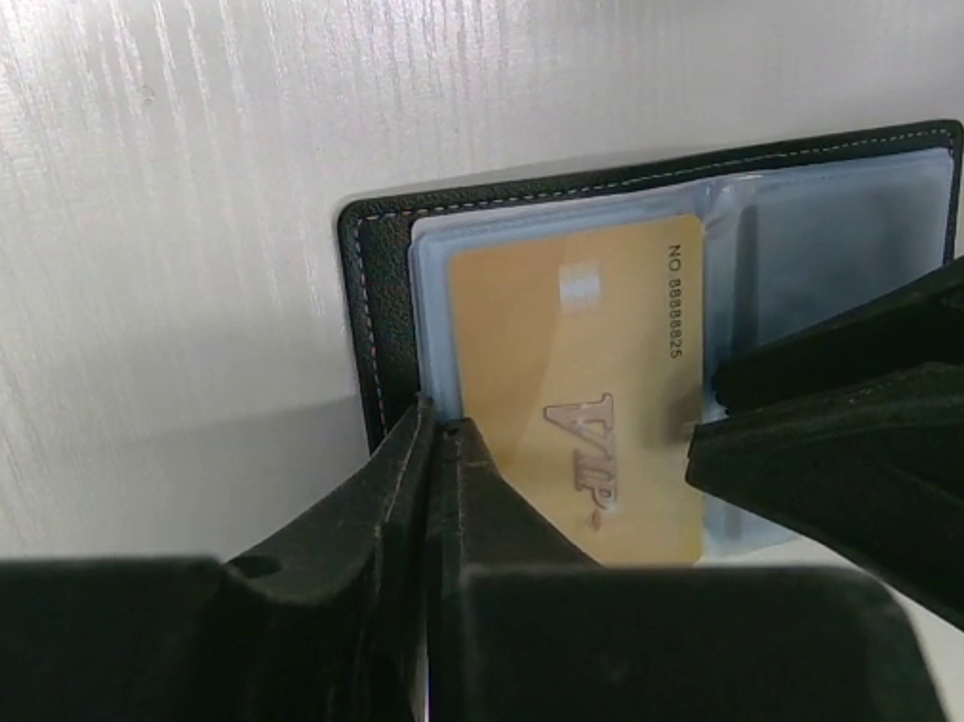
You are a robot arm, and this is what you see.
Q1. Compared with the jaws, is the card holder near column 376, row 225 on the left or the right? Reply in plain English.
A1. Left, I think.

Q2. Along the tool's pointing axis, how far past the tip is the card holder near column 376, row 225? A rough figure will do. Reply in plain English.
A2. Roughly 23 millimetres ahead of the tips.

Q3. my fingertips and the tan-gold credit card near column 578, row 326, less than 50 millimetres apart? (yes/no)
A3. Yes

